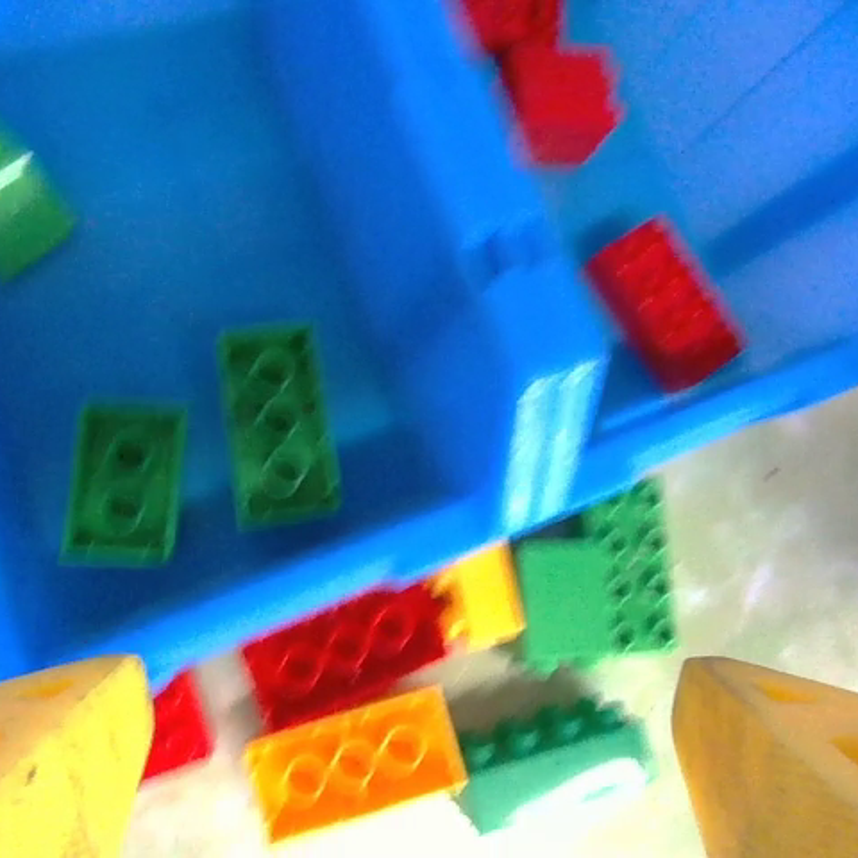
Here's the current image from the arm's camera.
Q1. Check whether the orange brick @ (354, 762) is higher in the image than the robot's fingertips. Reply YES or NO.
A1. NO.

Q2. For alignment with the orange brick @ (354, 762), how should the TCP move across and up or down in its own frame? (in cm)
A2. Go 1.8 centimeters to the left and 12.9 centimeters down.

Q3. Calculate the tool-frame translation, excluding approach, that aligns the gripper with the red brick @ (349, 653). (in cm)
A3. In gripper coordinates, pointing the fingers straight at the red brick @ (349, 653) calls for a shift of 2.0 centimeters to the left and 10.4 centimeters down.

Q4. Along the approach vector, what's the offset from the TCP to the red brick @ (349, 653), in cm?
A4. Around 9.6 centimeters forward.

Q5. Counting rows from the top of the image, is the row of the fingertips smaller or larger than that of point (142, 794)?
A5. The row number is smaller for the fingertips.

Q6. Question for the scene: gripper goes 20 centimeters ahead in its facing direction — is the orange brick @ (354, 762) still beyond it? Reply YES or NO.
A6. NO

